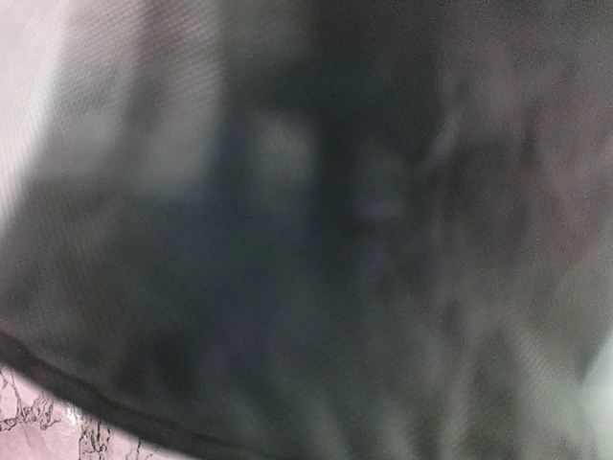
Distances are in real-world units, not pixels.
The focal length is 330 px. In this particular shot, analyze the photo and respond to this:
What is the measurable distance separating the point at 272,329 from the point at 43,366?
3.94 inches

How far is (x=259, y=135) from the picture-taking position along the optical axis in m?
0.134

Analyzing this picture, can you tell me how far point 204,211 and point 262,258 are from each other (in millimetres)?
29

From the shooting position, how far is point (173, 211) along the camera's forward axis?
0.123 meters

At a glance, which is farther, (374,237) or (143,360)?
(374,237)

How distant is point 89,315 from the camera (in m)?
0.107

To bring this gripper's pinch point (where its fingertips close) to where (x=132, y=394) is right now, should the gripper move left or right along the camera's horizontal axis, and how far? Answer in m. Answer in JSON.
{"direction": "left", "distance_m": 0.065}

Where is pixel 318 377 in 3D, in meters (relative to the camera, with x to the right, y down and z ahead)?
(0.008, 0.061, 0.125)

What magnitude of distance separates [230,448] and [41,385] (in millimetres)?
85

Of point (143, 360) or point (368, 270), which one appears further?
point (368, 270)

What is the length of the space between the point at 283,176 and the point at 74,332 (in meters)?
0.106

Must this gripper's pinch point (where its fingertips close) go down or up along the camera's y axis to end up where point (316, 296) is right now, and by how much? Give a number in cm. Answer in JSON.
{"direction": "up", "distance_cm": 2.4}

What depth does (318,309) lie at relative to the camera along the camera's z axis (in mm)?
130

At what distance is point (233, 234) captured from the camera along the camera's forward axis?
0.416 feet

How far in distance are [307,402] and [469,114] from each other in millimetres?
168

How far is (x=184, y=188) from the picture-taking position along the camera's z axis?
4.91 inches

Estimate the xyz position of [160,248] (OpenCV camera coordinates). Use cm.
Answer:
(-5.3, 0.8, 11.9)

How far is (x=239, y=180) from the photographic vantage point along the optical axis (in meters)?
0.130

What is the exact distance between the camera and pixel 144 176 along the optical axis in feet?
0.398

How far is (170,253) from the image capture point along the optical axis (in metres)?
0.120

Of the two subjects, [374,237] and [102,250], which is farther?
[374,237]

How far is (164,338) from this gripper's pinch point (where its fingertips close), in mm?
57

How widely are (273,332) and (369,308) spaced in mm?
42

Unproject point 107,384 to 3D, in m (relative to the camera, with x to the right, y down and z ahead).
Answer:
(-0.074, 0.061, 0.104)

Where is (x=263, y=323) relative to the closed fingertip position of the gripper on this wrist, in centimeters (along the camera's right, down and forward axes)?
(-1.5, -1.5, 3.1)
